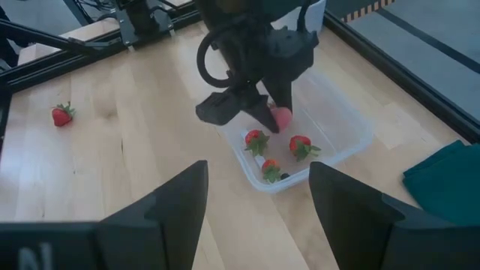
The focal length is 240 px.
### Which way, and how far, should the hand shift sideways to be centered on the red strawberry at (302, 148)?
Just about 0.079 m to the right.

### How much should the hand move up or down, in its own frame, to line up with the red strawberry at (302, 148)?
You'd move 0.082 m down.

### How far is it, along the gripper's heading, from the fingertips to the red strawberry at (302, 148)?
Approx. 0.217 m.

